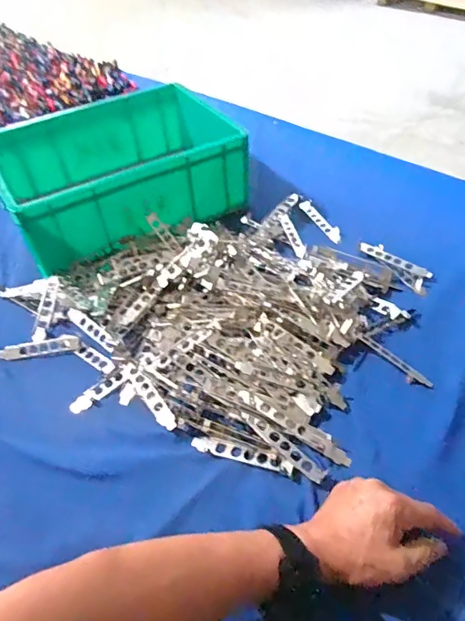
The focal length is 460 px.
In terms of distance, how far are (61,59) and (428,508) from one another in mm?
1714

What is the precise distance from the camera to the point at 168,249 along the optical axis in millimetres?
735

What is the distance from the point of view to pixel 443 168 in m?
2.510

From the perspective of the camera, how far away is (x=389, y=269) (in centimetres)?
71.3

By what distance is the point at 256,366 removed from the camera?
22.62 inches

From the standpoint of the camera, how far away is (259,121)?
1100 mm

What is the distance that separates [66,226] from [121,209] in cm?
9.0

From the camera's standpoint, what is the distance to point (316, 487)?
1.585ft

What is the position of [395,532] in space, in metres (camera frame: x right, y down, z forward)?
(0.141, 0.191, 0.395)

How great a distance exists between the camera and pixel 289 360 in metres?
0.587

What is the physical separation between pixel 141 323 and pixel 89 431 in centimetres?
17.0

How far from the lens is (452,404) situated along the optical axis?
0.549 m

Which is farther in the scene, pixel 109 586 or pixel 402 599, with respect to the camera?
pixel 402 599

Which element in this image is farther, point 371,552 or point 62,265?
point 62,265

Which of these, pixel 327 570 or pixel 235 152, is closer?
pixel 327 570

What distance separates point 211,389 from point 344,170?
1.919ft

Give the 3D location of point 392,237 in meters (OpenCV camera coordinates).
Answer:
(0.270, -0.123, 0.774)

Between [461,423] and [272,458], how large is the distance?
0.226 m

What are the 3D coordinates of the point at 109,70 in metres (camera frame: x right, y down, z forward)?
(-0.383, -0.745, 1.427)

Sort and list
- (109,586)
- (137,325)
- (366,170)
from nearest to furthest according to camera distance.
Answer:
(109,586)
(137,325)
(366,170)

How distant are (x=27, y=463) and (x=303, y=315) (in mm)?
387

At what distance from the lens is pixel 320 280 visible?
671 millimetres

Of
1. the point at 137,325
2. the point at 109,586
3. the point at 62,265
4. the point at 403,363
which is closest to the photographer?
the point at 109,586
